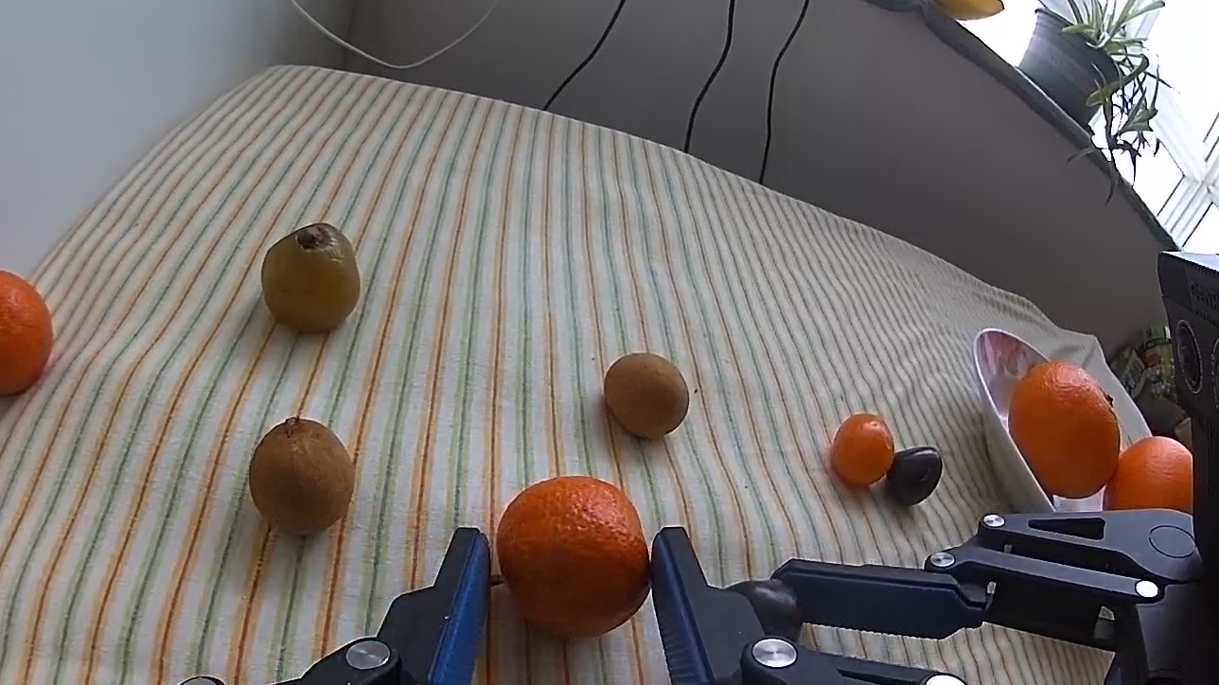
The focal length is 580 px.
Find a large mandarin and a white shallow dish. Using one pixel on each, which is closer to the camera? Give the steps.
Large mandarin: at (574, 556), depth: about 11.3 cm
White shallow dish: at (995, 372), depth: about 26.6 cm
Depths: 11.3 < 26.6
Closer to the camera: large mandarin
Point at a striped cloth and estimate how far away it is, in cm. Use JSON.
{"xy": [488, 239], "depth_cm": 22.8}
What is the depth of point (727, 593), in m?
0.10
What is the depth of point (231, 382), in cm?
15.0
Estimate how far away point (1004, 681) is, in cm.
15.3
